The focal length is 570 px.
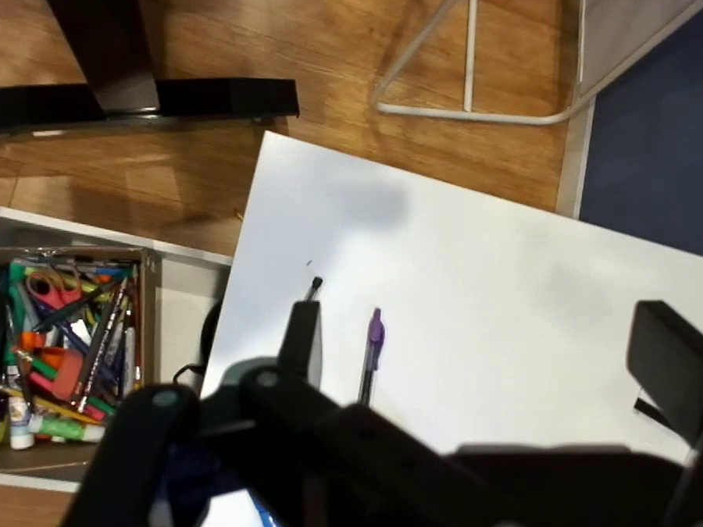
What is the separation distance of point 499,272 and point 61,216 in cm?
95.8

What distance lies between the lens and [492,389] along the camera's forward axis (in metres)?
0.539

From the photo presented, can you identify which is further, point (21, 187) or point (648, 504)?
point (21, 187)

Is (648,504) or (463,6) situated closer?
(648,504)

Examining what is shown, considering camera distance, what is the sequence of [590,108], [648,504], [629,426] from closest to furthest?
[648,504] < [629,426] < [590,108]

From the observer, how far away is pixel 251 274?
50.2 centimetres

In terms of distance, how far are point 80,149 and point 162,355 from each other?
1.879 feet

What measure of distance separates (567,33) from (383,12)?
0.503m

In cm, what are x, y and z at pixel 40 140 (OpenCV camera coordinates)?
(-62.6, -24.9, 117.5)

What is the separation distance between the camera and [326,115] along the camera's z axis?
1321 mm

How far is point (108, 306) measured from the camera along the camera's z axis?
697 mm

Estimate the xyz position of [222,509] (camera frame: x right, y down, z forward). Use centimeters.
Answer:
(-10.6, 20.3, 47.5)

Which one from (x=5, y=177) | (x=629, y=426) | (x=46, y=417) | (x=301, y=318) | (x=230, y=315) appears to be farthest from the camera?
(x=5, y=177)

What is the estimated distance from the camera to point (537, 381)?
55.0 centimetres

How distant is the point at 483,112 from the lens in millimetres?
1428

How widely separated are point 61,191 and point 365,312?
905 mm

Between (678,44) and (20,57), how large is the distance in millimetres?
1298

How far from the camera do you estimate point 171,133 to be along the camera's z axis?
4.052 ft

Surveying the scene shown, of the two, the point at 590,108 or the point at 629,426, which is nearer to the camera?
the point at 629,426

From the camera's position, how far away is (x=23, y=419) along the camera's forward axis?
65.1 cm

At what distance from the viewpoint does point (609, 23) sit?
49.22 inches

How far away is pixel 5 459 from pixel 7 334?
0.138 m

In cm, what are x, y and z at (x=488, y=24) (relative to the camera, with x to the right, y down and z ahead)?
(34.8, -60.7, 144.4)
